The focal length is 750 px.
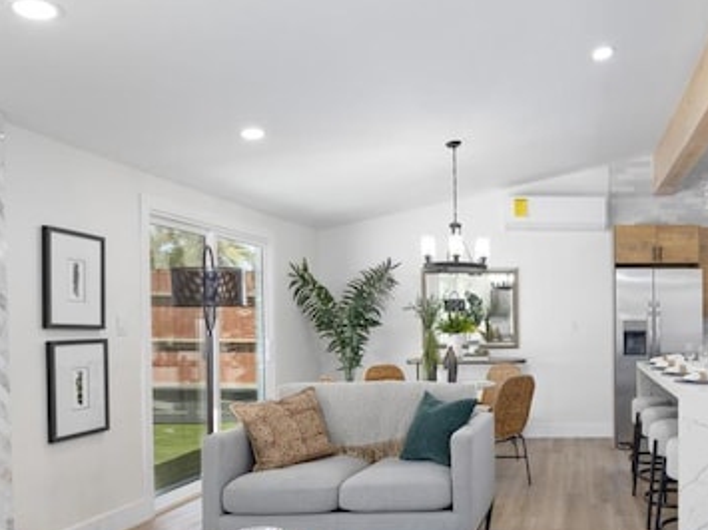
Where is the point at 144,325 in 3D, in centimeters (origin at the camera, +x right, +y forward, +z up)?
(-134, 495, -40)

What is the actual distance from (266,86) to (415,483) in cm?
213

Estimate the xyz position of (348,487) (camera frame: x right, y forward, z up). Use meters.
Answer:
(-0.03, 3.60, -1.09)

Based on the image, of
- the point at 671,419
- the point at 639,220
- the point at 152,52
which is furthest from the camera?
the point at 639,220

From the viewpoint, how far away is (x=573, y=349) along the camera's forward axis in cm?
753

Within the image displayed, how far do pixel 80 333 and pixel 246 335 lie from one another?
2300 millimetres

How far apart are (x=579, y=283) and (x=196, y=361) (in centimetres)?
402

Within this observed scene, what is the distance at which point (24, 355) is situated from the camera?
394 centimetres

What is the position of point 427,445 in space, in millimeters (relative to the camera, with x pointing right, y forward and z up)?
(395, 3896, -962)

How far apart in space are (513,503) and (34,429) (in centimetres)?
296

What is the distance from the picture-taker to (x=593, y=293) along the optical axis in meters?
7.53

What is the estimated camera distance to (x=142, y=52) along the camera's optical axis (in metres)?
3.31

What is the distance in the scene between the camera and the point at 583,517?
4.47m

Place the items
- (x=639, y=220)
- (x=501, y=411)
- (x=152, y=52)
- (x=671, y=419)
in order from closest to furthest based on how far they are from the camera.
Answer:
(x=152, y=52), (x=671, y=419), (x=501, y=411), (x=639, y=220)

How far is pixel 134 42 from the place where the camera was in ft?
10.5

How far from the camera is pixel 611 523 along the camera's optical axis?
14.2ft

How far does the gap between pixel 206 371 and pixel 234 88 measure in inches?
102

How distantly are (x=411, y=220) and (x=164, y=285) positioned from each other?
3.32m

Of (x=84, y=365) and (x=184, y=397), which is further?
(x=184, y=397)

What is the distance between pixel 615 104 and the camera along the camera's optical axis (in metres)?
5.45

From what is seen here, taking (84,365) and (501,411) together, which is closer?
(84,365)

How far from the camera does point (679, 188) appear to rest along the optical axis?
7.51 m

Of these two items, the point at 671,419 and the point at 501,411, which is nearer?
the point at 671,419
